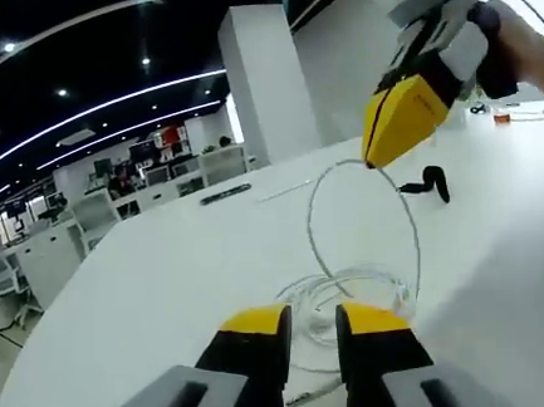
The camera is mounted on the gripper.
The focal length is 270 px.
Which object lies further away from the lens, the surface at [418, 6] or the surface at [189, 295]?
the surface at [189, 295]
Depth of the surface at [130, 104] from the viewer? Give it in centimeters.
477.1 centimeters
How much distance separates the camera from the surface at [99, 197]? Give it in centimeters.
188.5 centimeters
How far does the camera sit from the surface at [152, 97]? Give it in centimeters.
478.3 centimeters
